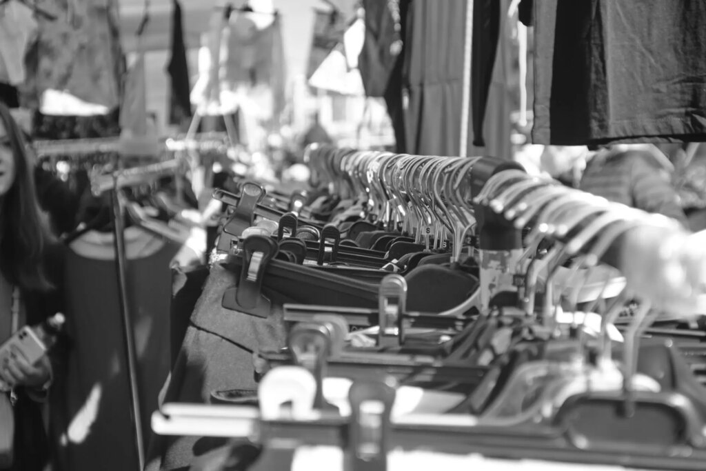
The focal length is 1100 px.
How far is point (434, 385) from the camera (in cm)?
214.8
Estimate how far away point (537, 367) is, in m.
2.075
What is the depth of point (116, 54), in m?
5.172
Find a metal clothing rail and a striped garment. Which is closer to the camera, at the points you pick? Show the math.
Metal clothing rail: pixel (117, 145), depth ~ 486.0 cm
Striped garment: pixel (633, 183), depth ~ 403.0 cm
Depths: 403.0 < 486.0
Closer to the camera: striped garment
